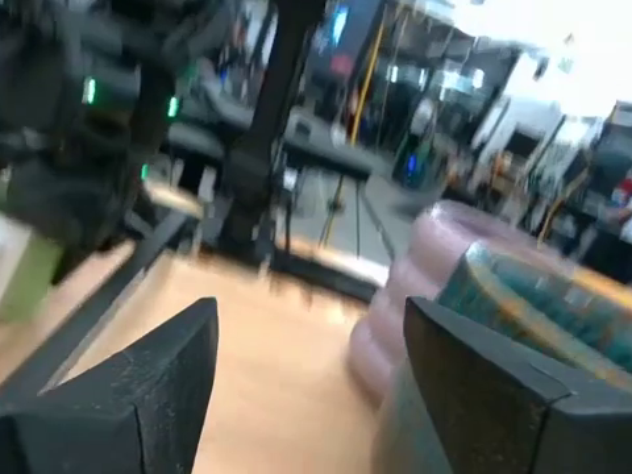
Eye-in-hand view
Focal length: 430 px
The surface at [108, 398] sits five centimetres from the camera.
The z-distance from the camera to the surface at [141, 312] is twenty-three centimetres.
The camera's distance to the surface at [465, 34] comes out to four hundred seventy-four centimetres.
The vector from the surface at [465, 34] to the surface at [4, 350] has a length of five hundred thirty centimetres.
The segment joining the surface at [141, 312] and the surface at [315, 329] has a length of twelve centimetres.
In camera coordinates, the surface at [315, 329] has a depth of twenty-nine centimetres.
